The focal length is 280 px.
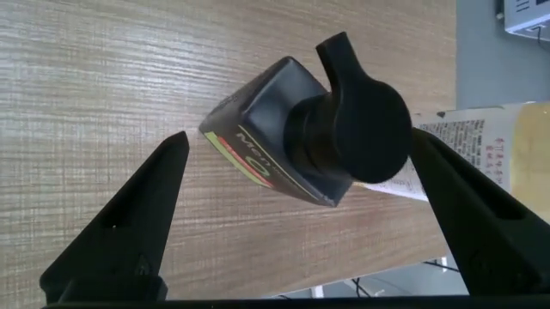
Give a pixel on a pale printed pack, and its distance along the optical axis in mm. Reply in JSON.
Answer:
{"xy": [490, 154], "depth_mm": 144}

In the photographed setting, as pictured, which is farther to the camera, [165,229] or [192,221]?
[192,221]

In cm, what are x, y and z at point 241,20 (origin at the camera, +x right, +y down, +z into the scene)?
(-2.4, -9.7, 20.6)

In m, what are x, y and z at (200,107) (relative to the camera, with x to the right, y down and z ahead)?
(-0.051, -0.031, 0.195)

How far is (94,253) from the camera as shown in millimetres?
69

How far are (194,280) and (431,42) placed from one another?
31.2 centimetres

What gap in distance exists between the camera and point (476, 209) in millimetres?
79

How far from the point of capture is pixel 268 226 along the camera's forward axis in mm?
219

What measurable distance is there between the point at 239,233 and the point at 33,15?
0.598 feet

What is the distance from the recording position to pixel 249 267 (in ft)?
0.701

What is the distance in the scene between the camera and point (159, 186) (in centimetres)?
9.3

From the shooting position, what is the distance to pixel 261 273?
0.218 metres

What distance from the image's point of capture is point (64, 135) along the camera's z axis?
16.4cm

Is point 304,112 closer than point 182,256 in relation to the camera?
Yes

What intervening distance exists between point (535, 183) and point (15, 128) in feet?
0.874

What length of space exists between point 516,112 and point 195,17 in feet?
0.644

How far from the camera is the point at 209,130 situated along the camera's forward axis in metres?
0.170

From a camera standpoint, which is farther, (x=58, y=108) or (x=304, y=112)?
(x=58, y=108)
